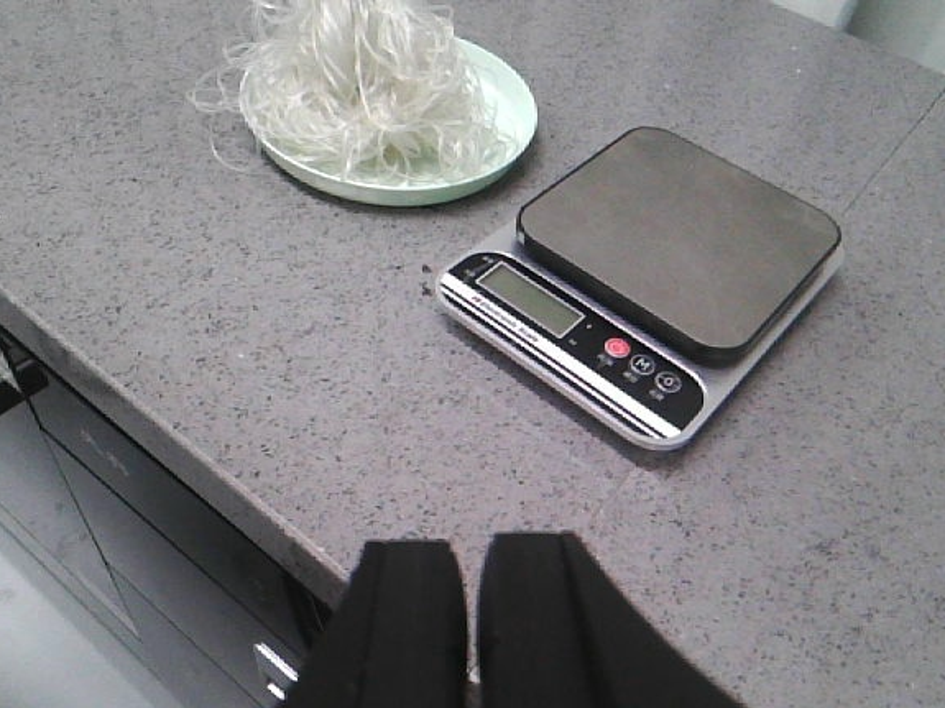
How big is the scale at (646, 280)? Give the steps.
Actual span ≈ 14.1 cm
Opposite edges: (550, 188), (754, 364)
Span in the image = √((754 - 550)² + (364 - 188)²) = 269 px
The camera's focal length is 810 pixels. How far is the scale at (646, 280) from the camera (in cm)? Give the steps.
Distance from the camera = focal length · actual span / span in the image = 810 · 14.1 / 269 = 42.5 cm
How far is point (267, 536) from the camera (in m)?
0.345
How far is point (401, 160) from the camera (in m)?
0.469
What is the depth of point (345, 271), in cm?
43.3
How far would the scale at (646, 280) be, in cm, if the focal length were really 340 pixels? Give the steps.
Distance from the camera = focal length · actual span / span in the image = 340 · 14.1 / 269 = 17.8 cm
